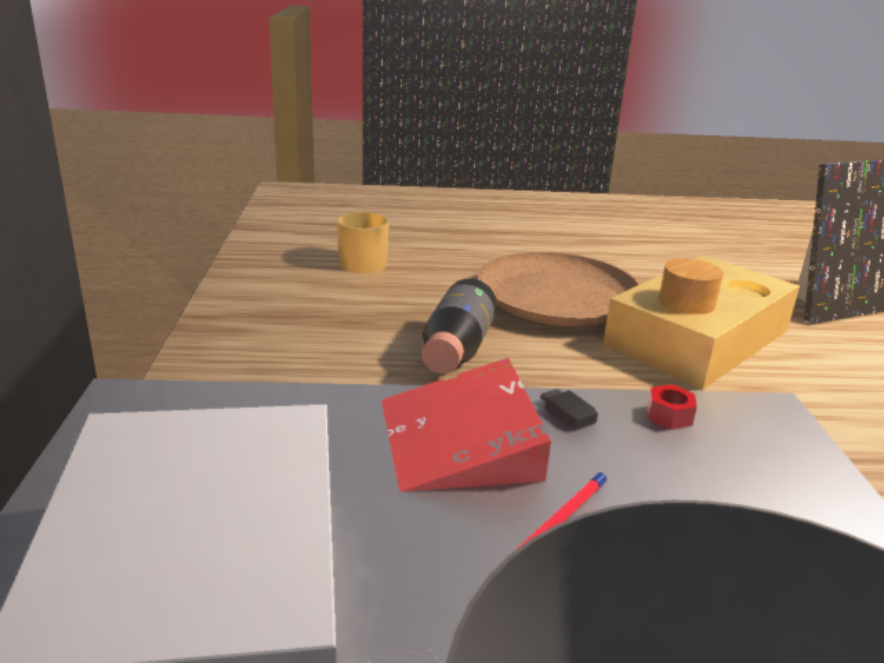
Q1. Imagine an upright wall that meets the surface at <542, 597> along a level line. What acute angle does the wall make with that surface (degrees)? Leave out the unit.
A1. 21

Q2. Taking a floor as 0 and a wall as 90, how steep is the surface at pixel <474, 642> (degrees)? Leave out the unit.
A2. 77

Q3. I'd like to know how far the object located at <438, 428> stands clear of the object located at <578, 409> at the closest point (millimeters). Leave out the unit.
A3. 23

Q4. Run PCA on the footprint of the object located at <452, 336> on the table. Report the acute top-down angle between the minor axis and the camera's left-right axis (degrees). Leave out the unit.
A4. 14

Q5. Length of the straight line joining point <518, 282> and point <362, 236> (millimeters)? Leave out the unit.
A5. 163

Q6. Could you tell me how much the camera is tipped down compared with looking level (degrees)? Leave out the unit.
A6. 27

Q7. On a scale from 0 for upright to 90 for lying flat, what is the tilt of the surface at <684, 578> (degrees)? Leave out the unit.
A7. 23

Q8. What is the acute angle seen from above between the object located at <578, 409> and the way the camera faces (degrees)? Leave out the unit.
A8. 33

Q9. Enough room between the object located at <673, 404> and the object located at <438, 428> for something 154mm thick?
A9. no

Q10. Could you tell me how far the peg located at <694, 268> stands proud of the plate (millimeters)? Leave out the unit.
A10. 31

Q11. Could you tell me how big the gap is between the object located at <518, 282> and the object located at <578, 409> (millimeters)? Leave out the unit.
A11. 105

